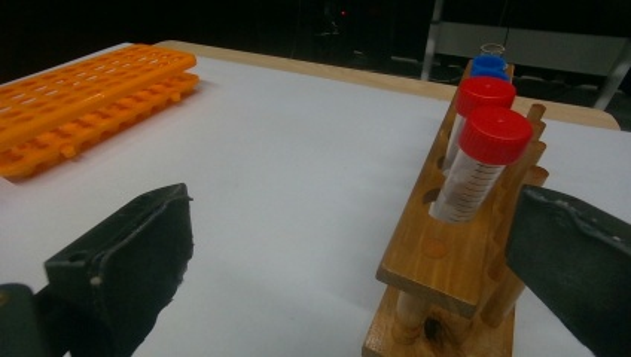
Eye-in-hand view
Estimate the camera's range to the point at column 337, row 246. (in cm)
23 cm
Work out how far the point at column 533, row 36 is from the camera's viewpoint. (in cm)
138 cm
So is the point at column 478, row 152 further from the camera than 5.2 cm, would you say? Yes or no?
Yes
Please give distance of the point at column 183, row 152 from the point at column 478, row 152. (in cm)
29 cm
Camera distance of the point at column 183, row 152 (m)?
0.33 m
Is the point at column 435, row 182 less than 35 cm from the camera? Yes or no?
Yes
